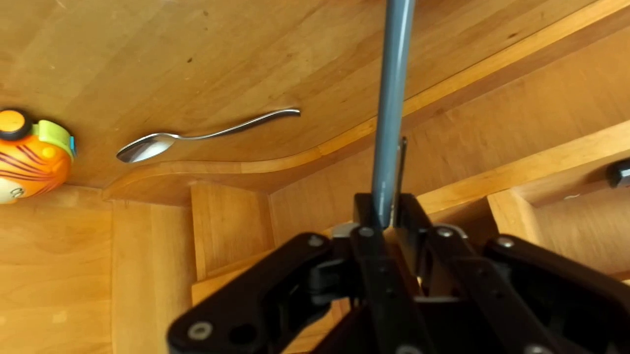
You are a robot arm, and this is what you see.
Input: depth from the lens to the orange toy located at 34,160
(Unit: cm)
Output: Approx. 32.8 centimeters.
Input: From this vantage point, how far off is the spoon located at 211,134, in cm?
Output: Approx. 41.0 centimeters.
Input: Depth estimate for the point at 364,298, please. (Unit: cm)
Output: Approx. 8.9 centimeters.
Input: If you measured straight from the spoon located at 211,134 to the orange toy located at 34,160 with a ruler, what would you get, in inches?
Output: Approx. 6.4 inches.
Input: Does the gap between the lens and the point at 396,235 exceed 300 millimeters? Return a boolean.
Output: False
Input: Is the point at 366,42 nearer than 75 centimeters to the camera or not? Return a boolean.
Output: True
